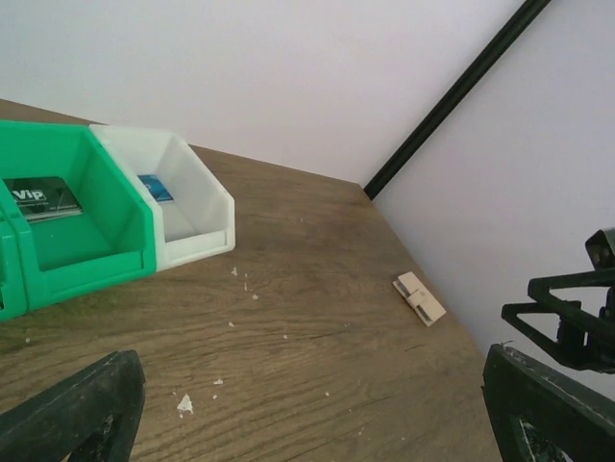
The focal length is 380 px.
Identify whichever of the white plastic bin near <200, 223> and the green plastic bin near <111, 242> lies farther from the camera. white plastic bin
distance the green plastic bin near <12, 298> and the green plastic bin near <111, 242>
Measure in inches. 5.3
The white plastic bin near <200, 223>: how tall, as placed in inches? 3.0
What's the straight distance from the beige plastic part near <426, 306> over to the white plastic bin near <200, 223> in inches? 17.8
